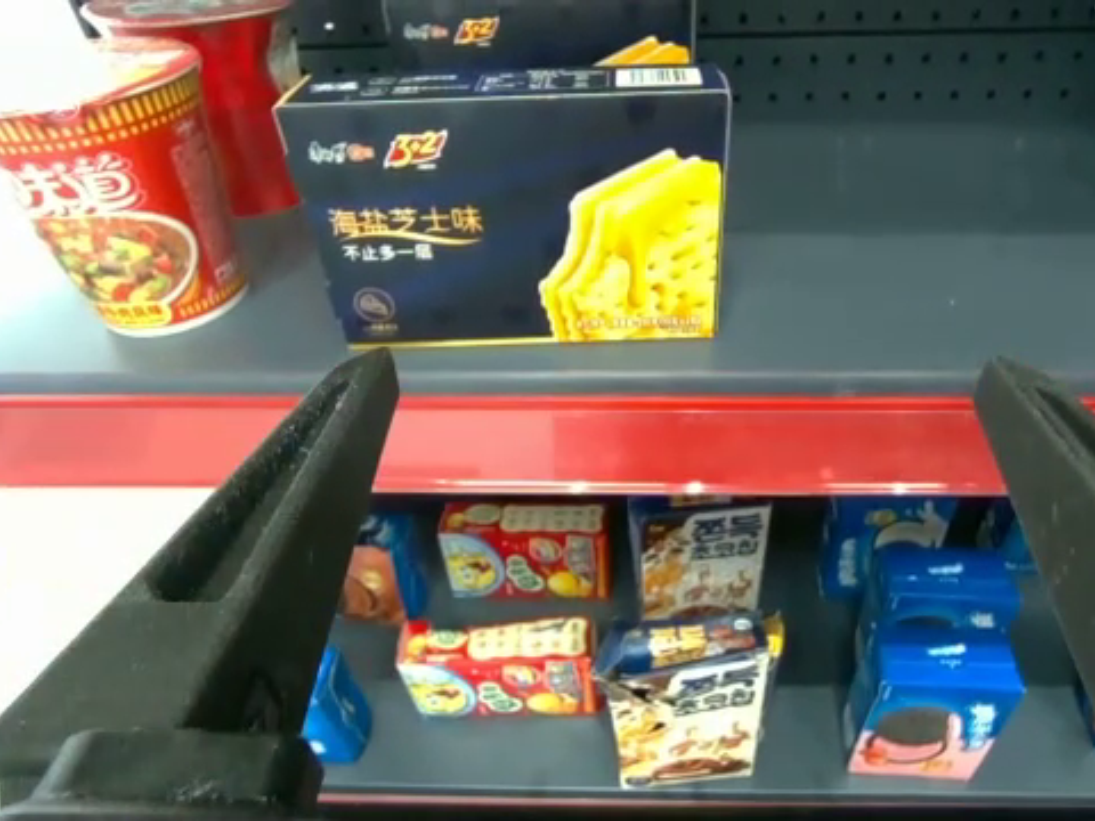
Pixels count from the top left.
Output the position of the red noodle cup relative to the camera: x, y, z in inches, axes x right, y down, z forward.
-7.9, -4.1, 10.8
